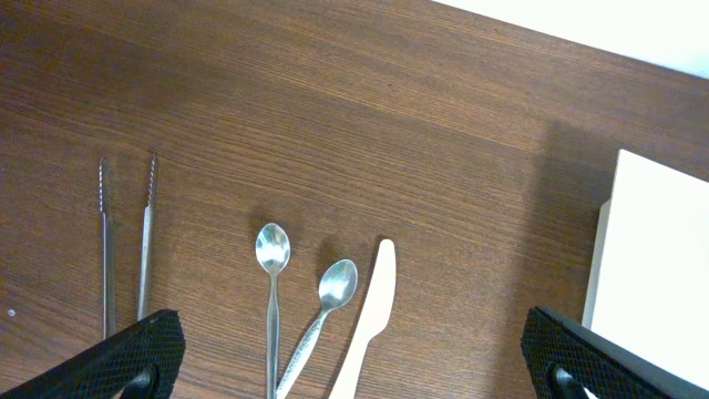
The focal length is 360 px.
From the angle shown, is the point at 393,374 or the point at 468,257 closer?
the point at 393,374

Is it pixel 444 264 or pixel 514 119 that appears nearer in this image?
pixel 444 264

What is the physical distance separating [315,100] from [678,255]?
13.60 inches

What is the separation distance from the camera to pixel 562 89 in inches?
14.95

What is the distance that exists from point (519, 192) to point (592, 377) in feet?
0.972

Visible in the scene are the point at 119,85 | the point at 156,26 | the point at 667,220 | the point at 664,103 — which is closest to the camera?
the point at 667,220

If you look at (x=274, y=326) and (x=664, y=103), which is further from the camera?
(x=664, y=103)

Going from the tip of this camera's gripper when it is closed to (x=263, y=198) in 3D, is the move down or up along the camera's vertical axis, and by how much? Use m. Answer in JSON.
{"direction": "up", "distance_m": 0.035}

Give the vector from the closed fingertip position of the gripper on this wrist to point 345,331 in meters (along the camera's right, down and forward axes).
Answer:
(-0.008, 0.073, 0.195)

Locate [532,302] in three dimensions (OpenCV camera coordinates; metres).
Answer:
(0.155, 0.089, 0.313)

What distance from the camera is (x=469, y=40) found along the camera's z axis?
1.261ft

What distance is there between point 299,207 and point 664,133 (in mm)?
389

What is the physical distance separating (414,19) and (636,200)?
27.3cm

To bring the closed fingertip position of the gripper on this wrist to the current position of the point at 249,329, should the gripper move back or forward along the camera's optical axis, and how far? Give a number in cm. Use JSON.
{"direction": "forward", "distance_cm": 18.8}

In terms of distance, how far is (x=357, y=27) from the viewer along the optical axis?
0.374 m

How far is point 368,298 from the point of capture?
29.8cm

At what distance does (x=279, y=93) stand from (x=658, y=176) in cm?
34.4

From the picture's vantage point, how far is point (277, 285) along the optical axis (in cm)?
29.5

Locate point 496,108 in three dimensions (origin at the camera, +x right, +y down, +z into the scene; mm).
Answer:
(144, -94, 364)

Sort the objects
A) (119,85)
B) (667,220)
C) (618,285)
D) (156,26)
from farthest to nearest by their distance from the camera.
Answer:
(156,26), (119,85), (667,220), (618,285)

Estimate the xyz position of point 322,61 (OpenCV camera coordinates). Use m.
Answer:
(-0.033, -0.139, 0.358)

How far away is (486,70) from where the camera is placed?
0.376 meters

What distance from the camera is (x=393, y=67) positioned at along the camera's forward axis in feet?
1.198

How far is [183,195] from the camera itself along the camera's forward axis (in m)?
0.307

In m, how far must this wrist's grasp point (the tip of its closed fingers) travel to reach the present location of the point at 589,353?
0.053

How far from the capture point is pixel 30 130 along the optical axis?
1.012ft

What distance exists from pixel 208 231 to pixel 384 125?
0.185m
